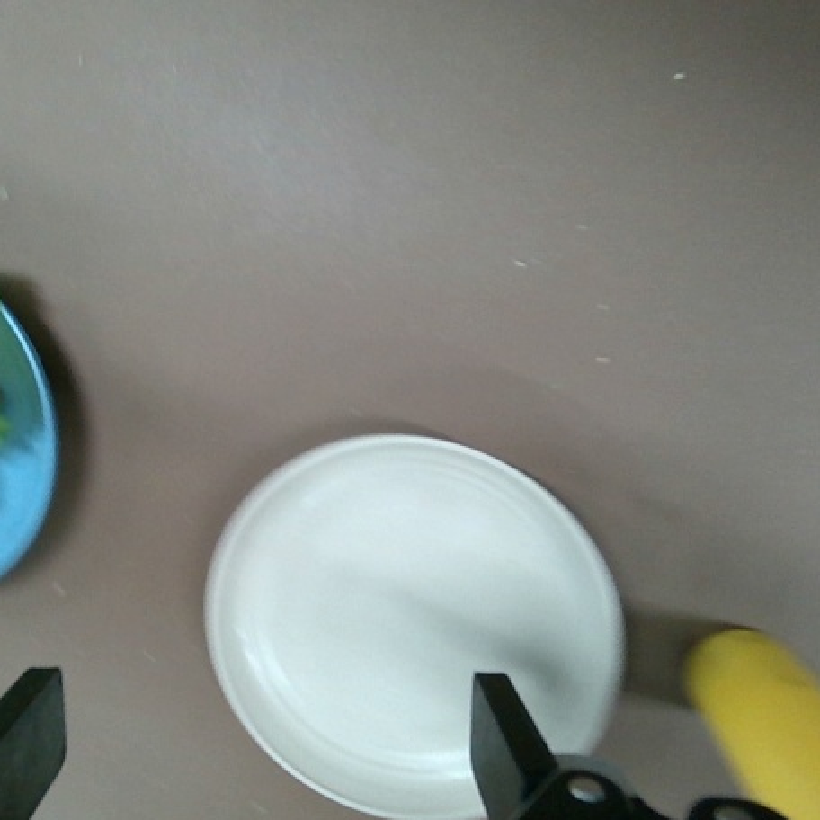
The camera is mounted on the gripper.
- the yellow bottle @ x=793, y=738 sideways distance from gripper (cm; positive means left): -18.7
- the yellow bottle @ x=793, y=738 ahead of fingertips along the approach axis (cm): 8.3
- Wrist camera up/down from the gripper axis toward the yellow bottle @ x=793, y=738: down
